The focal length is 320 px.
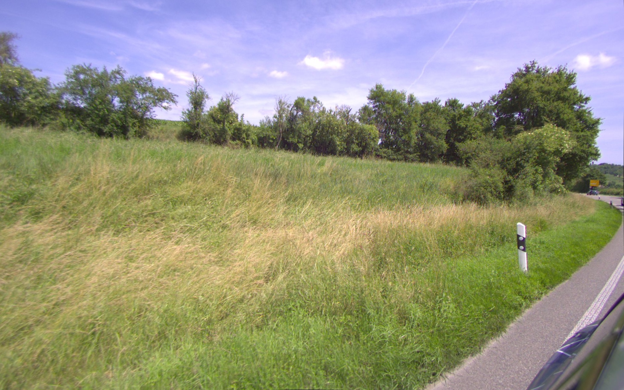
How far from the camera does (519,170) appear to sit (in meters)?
17.8

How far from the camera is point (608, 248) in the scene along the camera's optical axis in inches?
346

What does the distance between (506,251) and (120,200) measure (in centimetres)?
921

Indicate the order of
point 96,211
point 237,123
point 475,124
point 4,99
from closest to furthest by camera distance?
point 96,211
point 4,99
point 237,123
point 475,124

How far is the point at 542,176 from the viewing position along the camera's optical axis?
2427cm

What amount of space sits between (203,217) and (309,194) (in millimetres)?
3574

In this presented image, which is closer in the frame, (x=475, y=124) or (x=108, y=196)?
(x=108, y=196)

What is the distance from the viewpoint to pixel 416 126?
4723 cm

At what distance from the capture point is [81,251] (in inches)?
189

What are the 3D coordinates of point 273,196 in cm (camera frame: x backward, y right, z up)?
(-964, -102, -13)

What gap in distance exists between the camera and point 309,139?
34.7 meters

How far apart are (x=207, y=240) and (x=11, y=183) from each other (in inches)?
147

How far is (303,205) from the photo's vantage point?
965cm

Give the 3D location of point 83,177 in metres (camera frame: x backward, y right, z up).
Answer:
(-6.29, -4.38, 0.26)

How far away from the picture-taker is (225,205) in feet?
25.8

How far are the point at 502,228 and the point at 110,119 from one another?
23.3 m

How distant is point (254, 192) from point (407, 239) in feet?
14.5

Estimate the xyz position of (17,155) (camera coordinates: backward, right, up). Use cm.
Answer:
(-699, -629, 74)

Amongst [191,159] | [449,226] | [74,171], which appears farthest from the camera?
[191,159]

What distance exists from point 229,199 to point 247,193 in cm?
57

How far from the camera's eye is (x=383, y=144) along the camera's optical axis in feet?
143

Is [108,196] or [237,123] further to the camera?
[237,123]

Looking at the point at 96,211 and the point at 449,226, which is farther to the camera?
the point at 449,226
